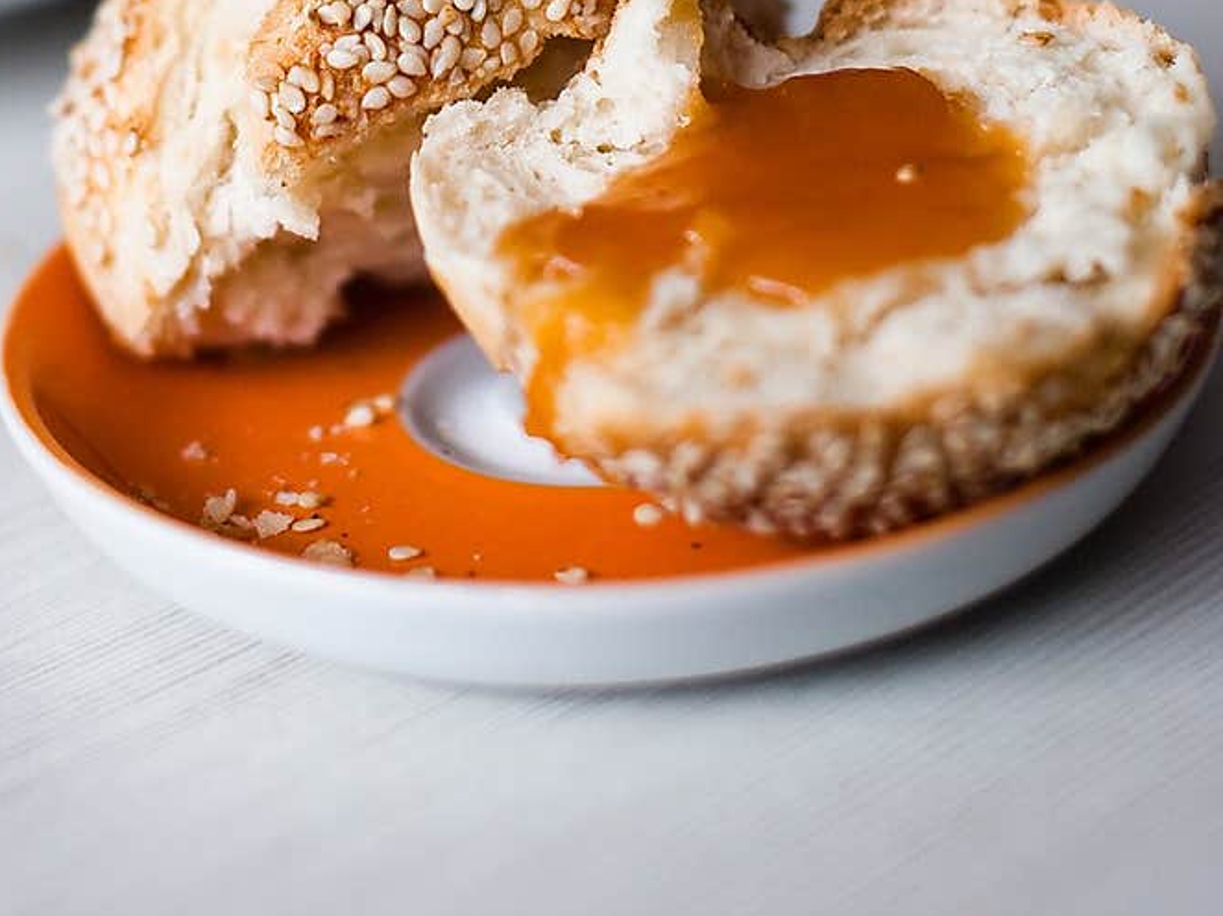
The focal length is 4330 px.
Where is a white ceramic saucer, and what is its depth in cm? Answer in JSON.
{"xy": [486, 608], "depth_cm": 48.9}
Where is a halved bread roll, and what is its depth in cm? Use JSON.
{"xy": [835, 241], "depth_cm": 50.4}
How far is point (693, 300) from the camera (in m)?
0.501
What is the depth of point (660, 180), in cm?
51.7
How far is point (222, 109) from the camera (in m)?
0.558
